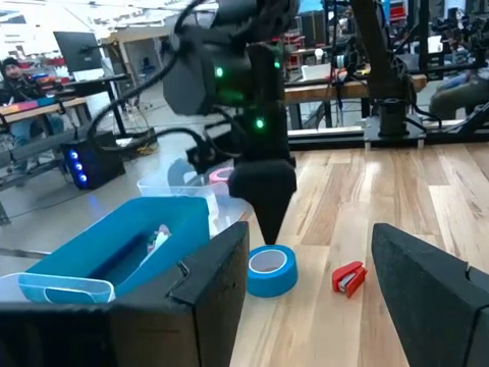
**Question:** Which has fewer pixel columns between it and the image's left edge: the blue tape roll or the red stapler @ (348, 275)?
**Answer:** the blue tape roll

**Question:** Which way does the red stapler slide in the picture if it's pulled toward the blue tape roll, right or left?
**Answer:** left

